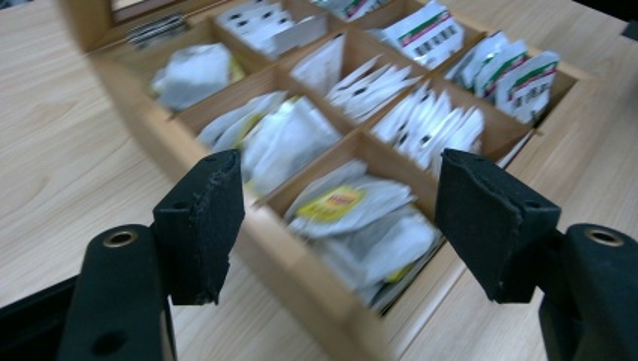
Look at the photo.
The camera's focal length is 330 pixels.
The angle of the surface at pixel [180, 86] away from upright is 78°.
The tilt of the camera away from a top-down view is 35°.
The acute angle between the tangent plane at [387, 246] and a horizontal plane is 7°.
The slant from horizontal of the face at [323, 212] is 35°.
